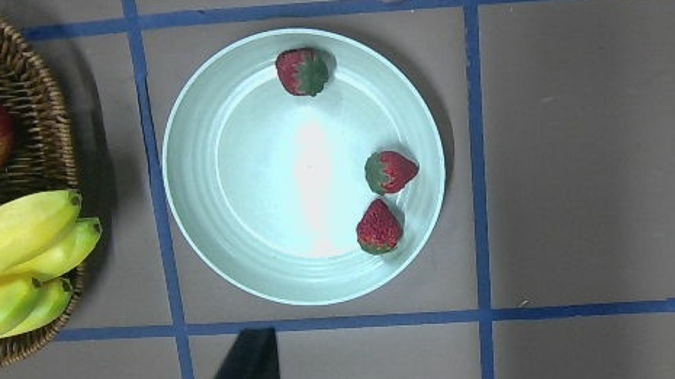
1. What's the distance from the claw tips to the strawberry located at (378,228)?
31.9 cm
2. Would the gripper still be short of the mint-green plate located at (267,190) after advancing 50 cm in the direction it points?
No
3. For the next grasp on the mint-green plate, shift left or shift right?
Left
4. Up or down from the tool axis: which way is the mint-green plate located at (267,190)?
Down
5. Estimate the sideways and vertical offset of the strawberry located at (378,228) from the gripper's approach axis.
Left: 5.7 cm, down: 6.3 cm
